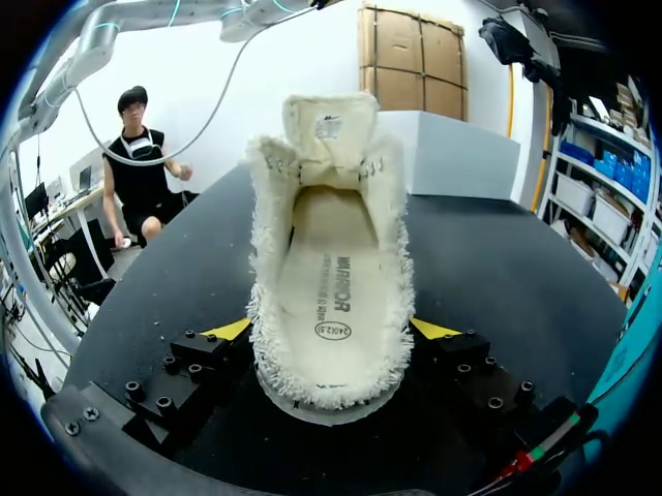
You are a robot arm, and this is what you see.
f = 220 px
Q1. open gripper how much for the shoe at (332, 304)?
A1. The physical width of the shoe at (332, 304) comes out to 7.1 cm.

